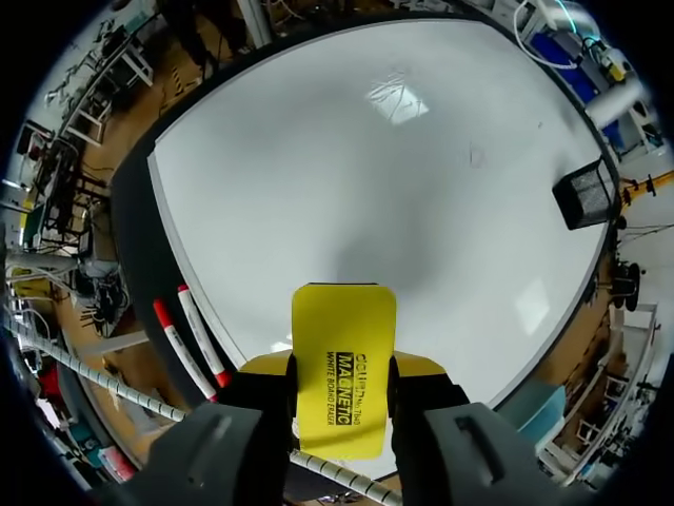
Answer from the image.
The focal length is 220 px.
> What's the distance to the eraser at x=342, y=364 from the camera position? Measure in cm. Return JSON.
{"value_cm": 9}
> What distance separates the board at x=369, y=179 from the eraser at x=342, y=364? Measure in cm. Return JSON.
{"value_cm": 17}
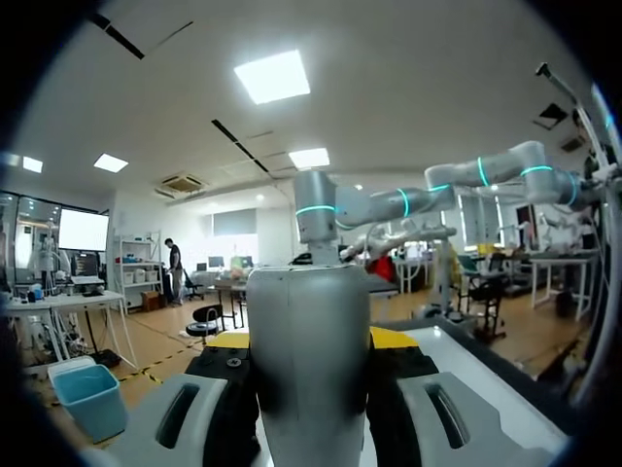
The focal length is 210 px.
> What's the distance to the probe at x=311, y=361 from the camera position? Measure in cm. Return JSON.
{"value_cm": 7}
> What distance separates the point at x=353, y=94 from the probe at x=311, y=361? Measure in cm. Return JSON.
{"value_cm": 236}
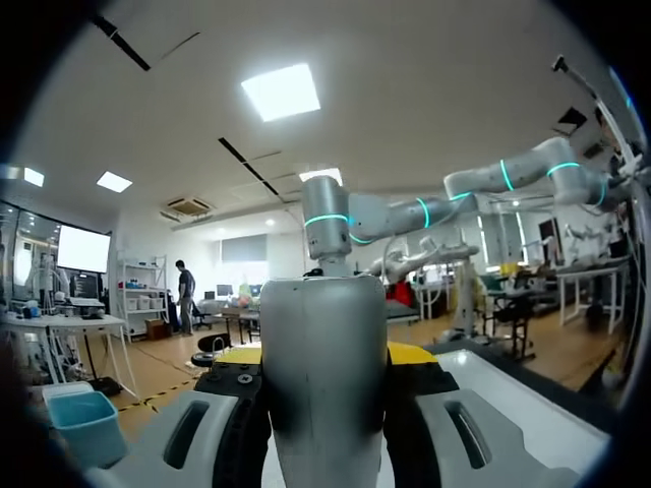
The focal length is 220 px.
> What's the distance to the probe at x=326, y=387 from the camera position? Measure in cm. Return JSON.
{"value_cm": 7}
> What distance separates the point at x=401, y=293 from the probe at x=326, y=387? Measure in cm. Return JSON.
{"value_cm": 453}
